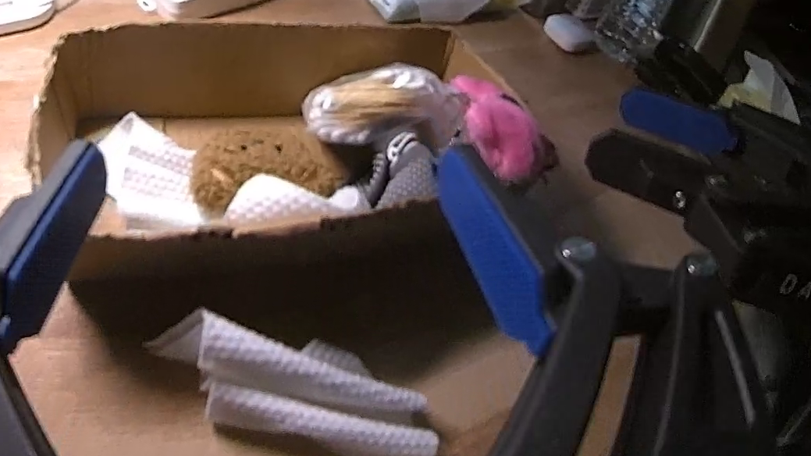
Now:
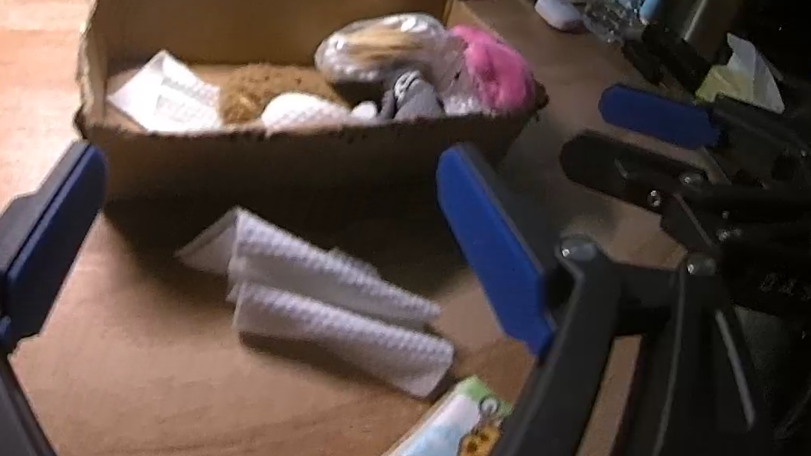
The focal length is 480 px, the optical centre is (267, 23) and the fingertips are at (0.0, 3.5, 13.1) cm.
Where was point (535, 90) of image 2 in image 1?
[543, 152]
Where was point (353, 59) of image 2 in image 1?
[341, 121]
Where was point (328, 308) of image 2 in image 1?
[304, 407]
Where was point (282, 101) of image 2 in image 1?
[256, 185]
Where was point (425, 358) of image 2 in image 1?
[408, 451]
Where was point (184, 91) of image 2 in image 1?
[154, 161]
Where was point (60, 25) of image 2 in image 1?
[30, 75]
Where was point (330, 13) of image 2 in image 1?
[319, 58]
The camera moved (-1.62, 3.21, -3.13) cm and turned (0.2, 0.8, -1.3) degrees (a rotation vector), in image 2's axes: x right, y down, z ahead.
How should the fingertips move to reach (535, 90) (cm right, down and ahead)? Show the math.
Match in image 1: (543, 152)
Lens distortion: too large to triangulate
Estimated depth ≈ 24.0 cm
Right of the camera ≈ 15.2 cm
Down from the camera ≈ 3.9 cm
From the fingertips = (right, down, depth) − fingertips = (15.2, 3.9, 24.0) − (0.0, 3.5, 13.1) = (15.2, 0.4, 10.9) cm
If I closed now, would that point be between the fingertips? no
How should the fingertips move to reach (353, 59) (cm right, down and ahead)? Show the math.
Match in image 1: (341, 121)
Lens distortion: small
Corrected for the turn = (341, 121) rotated by (-0.2, -0.8, 1.3) degrees = (332, 124)
Disparity in y = 124 − 59 = 65 px
Pixels from centre = 124 − 23 = 101 px
Depth = (focal length × move down − pixels from centre × move ahead) ÷ disparity = (480 × 3.21 − 101 × (-3.13)) ÷ 65 = (1540.8 − (-316.13)) ÷ 65 = 1856.93 ÷ 65 = 28.6 cm
Right of the camera = (x − centre x) × depth ÷ focal length = (353 − 267) × 28.6 ÷ 480 = 5.1 cm
Down from the camera = (y − centre y) × depth ÷ focal length = (59 − 23) × 28.6 ÷ 480 = 2.1 cm
From the fingertips = (right, down, depth) − fingertips = (5.1, 2.1, 28.6) − (0.0, 3.5, 13.1) = (5.1, -1.4, 15.5) cm
If I closed now, would that point be between the fingertips? no
